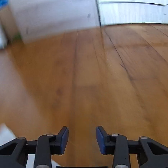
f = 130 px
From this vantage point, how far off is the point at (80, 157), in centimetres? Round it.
About 18 cm from the camera.

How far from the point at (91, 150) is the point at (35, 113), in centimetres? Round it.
My estimate is 15 cm.

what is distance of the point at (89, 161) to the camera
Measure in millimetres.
The point at (89, 161) sits about 175 mm away.

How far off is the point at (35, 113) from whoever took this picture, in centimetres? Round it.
Looks like 27 cm.

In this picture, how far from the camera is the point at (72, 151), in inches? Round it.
Approximately 8 in.

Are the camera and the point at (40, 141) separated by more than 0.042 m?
yes

